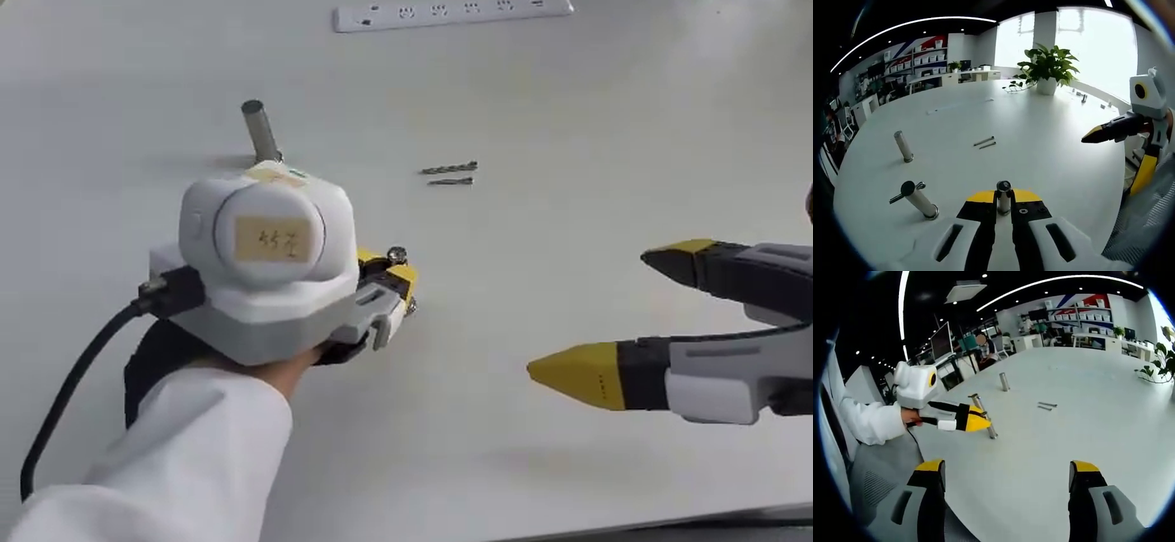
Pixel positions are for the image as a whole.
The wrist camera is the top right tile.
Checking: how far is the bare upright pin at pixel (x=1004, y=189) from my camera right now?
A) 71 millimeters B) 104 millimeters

B

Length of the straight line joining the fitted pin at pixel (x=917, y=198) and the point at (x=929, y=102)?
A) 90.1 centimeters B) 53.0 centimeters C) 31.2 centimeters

B

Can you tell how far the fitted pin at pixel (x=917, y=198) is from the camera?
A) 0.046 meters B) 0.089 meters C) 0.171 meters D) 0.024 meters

B

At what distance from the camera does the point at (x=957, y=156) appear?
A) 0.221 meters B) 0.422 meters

A

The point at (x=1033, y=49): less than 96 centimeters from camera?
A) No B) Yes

B

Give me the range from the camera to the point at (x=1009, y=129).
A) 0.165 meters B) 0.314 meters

B

